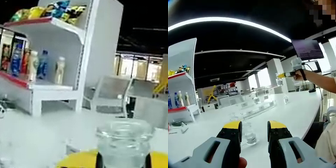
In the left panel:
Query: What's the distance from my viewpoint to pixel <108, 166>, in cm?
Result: 10.5 cm
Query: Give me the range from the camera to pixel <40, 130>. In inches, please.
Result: 31.5 in
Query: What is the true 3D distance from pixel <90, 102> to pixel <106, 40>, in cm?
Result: 180.4 cm
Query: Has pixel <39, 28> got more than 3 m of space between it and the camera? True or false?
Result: false
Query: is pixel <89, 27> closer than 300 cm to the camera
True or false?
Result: true
